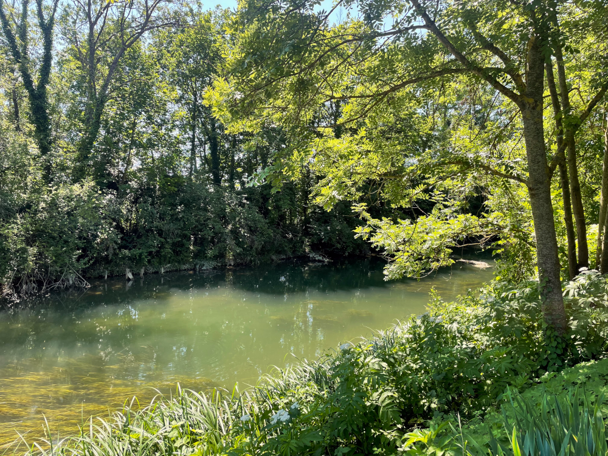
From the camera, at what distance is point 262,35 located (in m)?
2.85

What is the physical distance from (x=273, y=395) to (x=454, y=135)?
12.0ft

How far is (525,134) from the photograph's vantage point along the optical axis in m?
2.94

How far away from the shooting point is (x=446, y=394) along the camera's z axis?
2.47 m

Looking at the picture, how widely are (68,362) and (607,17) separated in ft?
26.7

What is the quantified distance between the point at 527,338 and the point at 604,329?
51 cm

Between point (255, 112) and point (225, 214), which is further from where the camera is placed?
point (225, 214)

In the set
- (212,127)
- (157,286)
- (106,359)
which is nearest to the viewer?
(106,359)

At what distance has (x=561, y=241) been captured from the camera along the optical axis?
176 inches

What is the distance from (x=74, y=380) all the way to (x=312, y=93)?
17.9 feet

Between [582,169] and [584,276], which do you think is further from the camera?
[582,169]

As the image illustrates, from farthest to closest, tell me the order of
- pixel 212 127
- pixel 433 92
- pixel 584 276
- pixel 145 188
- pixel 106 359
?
1. pixel 212 127
2. pixel 145 188
3. pixel 106 359
4. pixel 433 92
5. pixel 584 276

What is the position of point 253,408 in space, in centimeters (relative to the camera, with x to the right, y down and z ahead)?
(-47, 169, 324)

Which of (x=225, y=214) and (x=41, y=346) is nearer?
(x=41, y=346)

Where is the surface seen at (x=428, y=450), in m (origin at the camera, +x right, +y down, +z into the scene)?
(0.51, 0.91, 1.42)

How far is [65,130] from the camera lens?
545 inches

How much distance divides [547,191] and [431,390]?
1873 mm

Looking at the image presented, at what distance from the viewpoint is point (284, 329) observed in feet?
24.7

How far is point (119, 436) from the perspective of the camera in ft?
9.21

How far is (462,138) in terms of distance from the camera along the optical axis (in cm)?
383

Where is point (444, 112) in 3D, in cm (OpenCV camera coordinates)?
(199, -163, 490)

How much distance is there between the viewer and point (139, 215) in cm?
1330

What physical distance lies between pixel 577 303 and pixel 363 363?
1.94m
